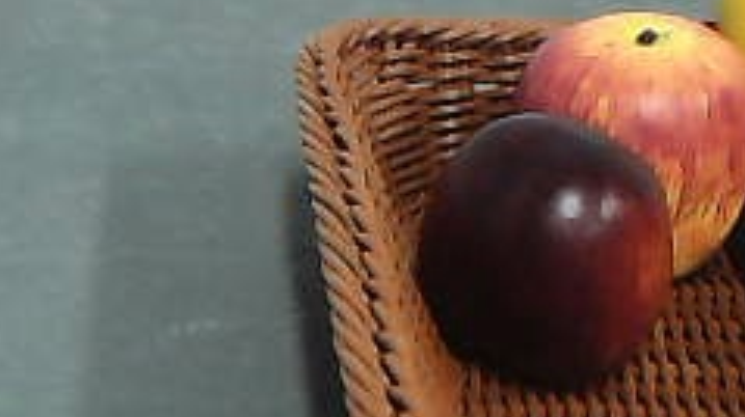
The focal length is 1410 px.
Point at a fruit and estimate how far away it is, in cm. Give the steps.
Pixel: (649, 79)
Edge pixels: (582, 23), (744, 204)
Size in pixels = √((744 - 582)² + (204 - 23)²) = 243 px
Actual size ≈ 6.7 cm
Depth = focal length × actual size / size in pixels = 1410 × 6.7 / 243 = 38.9 cm
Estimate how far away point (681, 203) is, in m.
0.38
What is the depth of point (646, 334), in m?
0.36
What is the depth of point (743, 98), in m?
0.38
